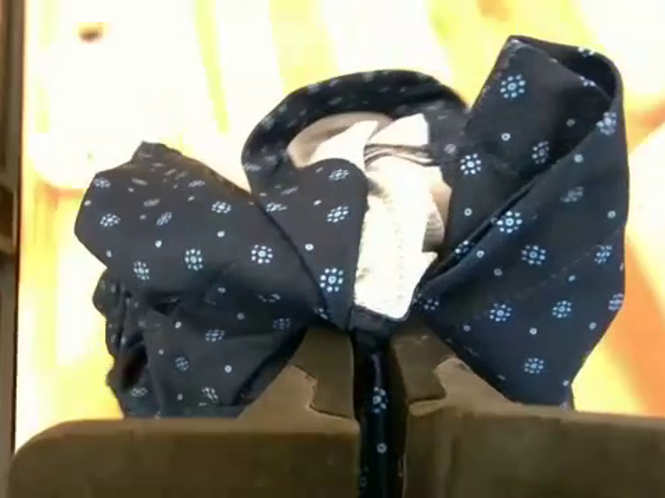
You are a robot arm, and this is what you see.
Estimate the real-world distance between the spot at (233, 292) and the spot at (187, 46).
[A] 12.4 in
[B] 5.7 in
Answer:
A
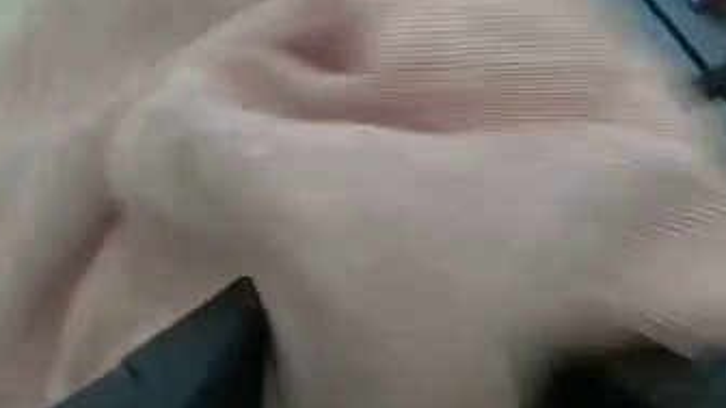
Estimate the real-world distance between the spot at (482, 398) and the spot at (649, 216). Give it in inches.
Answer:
1.1 in
